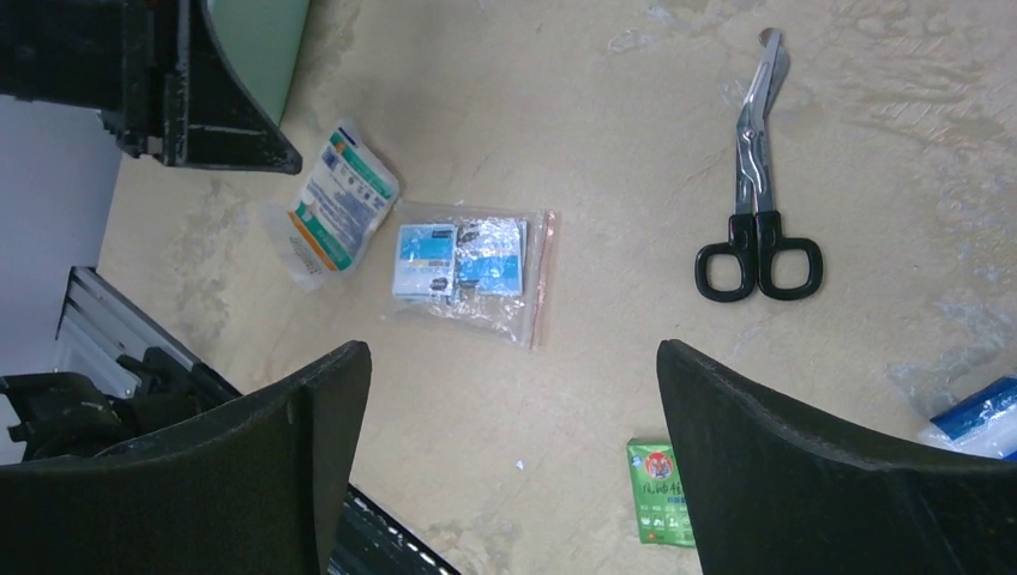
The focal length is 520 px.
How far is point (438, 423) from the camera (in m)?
0.379
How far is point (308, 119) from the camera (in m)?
0.444
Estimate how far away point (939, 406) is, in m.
0.244
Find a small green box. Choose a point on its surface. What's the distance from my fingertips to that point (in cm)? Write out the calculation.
Where the fingertips would meet: at (512, 349), depth ≈ 15.0 cm
Small green box: at (662, 512), depth ≈ 28.5 cm
Forward = object depth − fingertip depth = 28.5 − 15.0 = 13.5 cm
Right of the fingertips ≈ 8.1 cm
Down from the fingertips ≈ 10.4 cm
Total distance = √(forward² + right² + down²) = √(13.5² + 8.1² + 10.4²) = 18.9 cm
